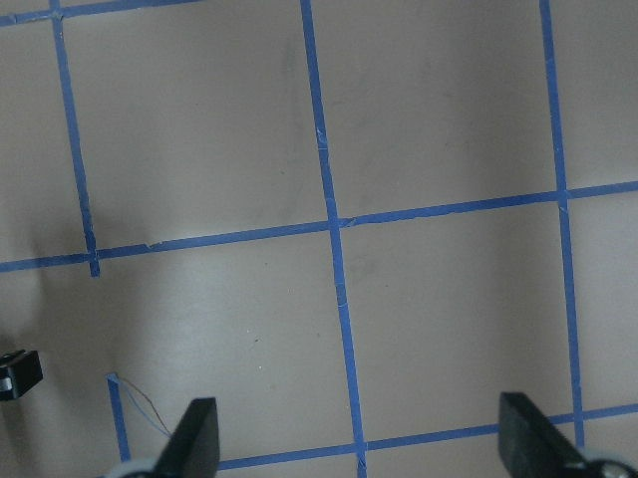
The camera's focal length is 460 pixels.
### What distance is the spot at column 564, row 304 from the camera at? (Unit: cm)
49.0 cm

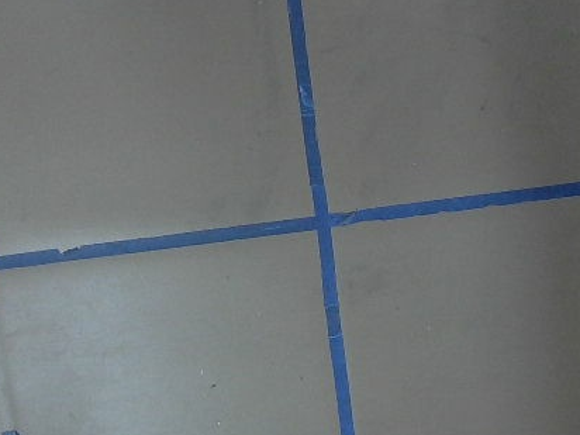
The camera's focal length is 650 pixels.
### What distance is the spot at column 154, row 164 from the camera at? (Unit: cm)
47.2 cm

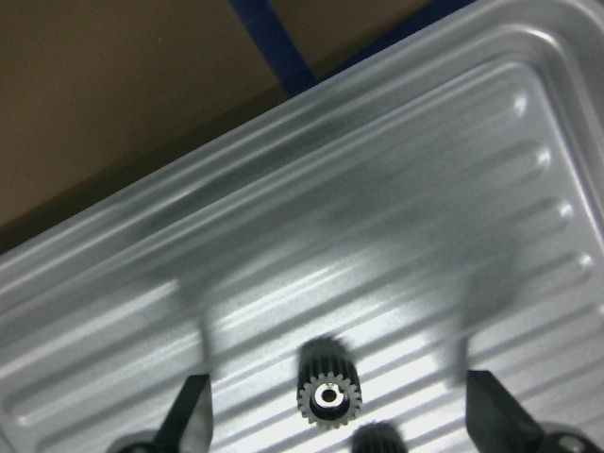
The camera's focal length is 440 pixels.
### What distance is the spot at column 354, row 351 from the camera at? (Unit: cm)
15.5 cm

